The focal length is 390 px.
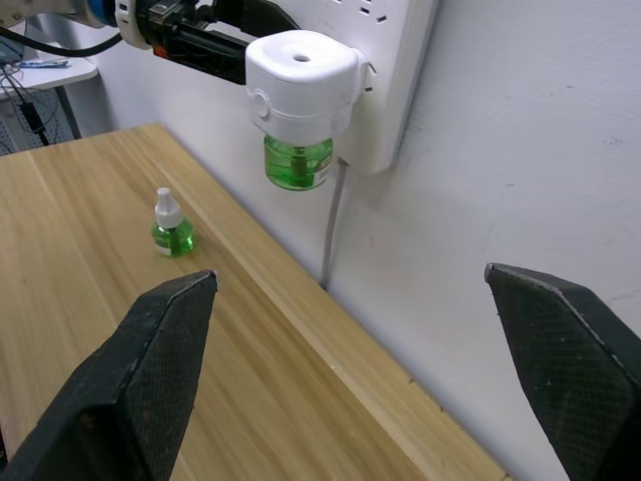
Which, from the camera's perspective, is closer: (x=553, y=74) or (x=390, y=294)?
(x=553, y=74)

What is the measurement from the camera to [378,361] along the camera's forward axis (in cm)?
36.0

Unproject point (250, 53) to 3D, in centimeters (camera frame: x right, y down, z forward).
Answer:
(-3.8, -10.1, 20.5)

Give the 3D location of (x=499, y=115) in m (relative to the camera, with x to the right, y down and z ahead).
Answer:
(0.097, -0.070, 0.211)

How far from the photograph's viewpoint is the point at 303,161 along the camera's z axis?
23.9 cm

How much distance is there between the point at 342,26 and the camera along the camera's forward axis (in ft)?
0.762

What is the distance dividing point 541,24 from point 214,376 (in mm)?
330

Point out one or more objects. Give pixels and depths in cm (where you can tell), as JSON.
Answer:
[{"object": "cable", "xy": [330, 225]}, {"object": "green liquid bottle", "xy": [297, 161], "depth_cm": 23.9}]

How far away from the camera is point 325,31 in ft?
0.802

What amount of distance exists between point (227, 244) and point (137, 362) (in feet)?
1.323

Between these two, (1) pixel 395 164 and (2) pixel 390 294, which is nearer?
(1) pixel 395 164

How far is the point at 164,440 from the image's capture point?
68 millimetres

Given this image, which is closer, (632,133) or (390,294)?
(632,133)

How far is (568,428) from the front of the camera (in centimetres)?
7.0

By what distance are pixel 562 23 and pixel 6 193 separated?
606mm

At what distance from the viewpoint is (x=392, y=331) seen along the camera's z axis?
0.372 metres

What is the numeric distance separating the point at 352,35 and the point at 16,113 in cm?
98.9

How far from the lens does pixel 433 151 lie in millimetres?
254
